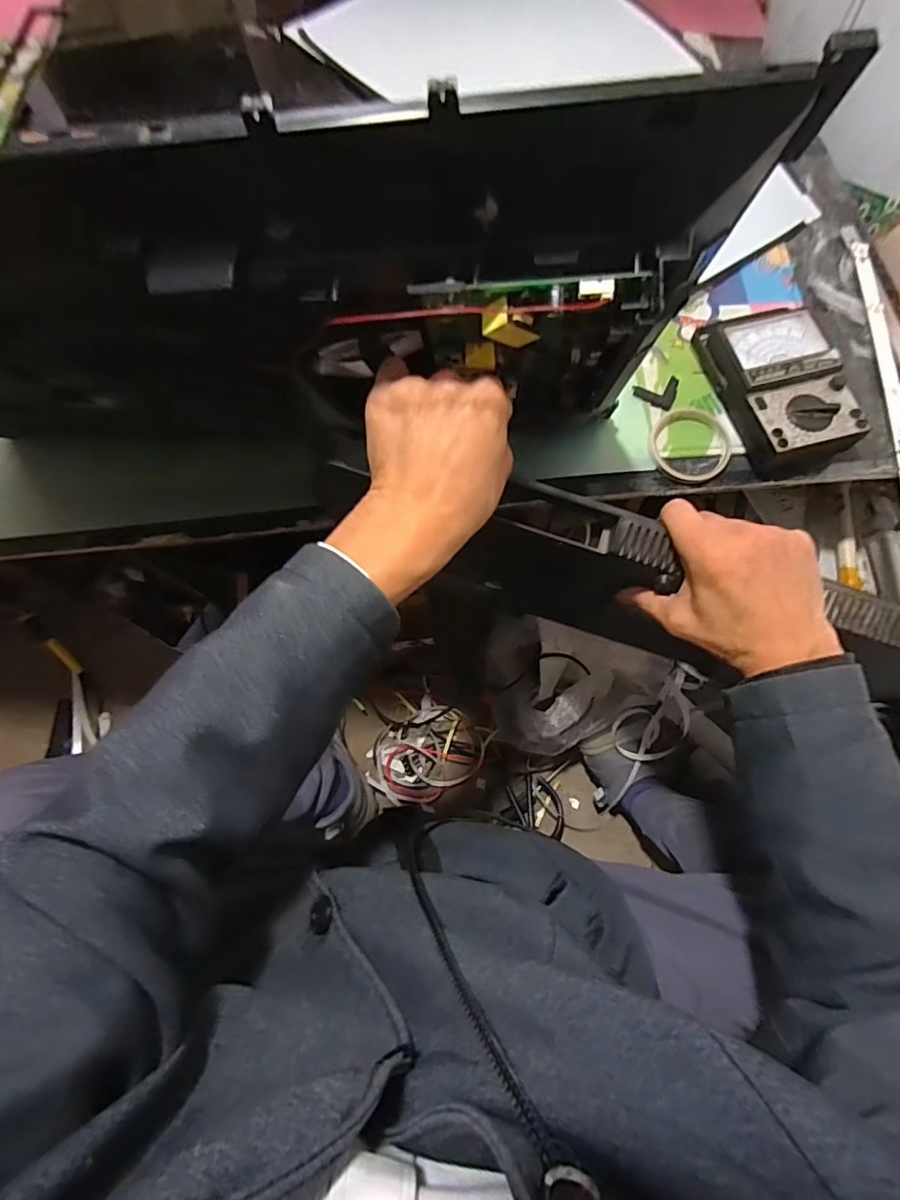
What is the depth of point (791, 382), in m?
0.561
